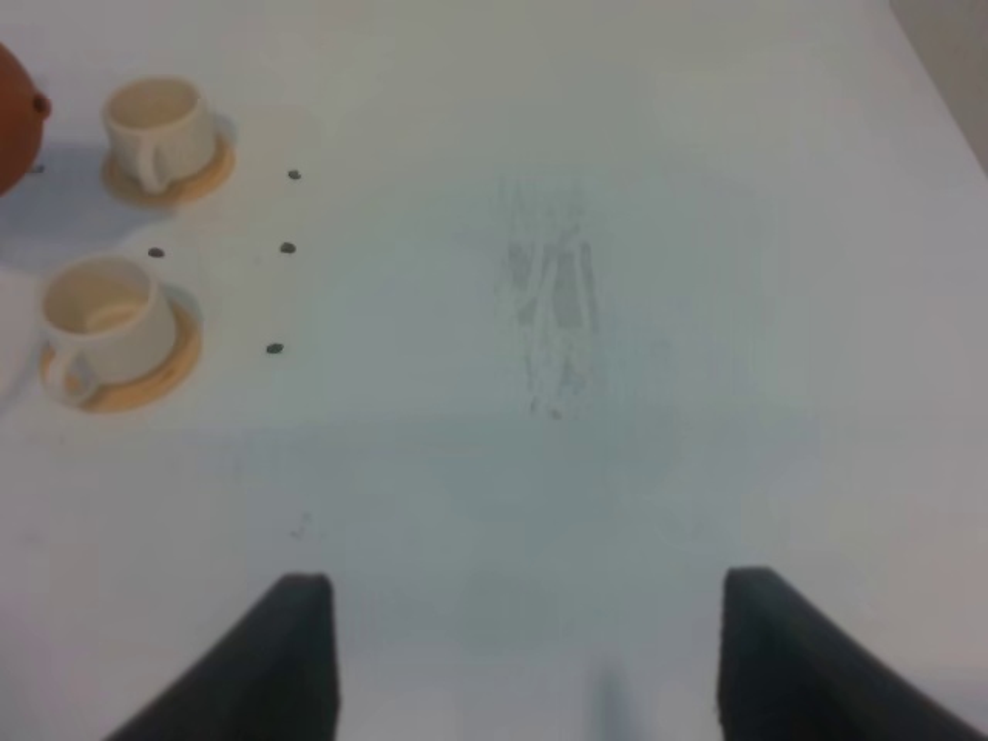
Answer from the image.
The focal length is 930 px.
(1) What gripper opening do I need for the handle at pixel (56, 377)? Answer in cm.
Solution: 2.1 centimetres
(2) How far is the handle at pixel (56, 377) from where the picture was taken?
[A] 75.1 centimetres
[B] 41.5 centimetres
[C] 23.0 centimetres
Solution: [B] 41.5 centimetres
